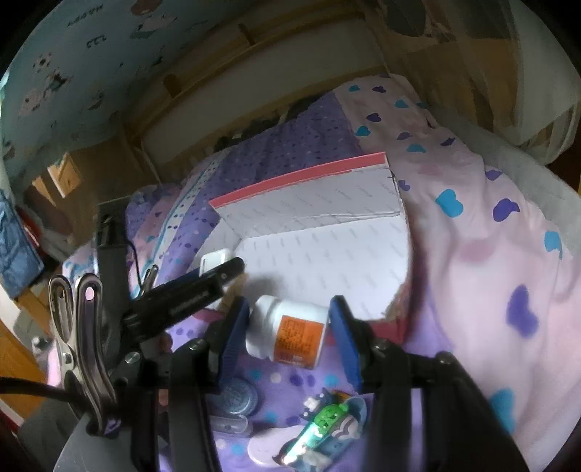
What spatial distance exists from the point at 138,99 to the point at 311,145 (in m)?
1.587

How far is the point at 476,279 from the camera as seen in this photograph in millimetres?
142

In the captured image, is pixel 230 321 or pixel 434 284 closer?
pixel 230 321

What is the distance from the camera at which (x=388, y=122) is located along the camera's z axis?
1.590 feet

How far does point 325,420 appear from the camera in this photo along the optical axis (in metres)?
0.116

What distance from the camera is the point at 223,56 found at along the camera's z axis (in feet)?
3.112

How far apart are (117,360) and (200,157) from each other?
1.709 meters

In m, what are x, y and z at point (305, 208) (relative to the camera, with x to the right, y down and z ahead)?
(0.020, -0.047, 0.294)

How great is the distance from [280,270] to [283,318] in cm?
18.4

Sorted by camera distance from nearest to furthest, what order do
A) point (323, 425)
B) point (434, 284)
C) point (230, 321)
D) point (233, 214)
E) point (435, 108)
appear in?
point (230, 321)
point (323, 425)
point (434, 284)
point (233, 214)
point (435, 108)

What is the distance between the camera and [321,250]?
280 mm

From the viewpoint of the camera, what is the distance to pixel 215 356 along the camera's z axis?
70 mm

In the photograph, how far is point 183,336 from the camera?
0.269 metres

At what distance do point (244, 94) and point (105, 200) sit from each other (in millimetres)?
1199

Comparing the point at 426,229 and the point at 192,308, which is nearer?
the point at 192,308

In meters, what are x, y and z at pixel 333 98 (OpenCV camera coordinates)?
(0.143, -0.488, 0.631)

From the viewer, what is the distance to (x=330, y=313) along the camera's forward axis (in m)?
0.109
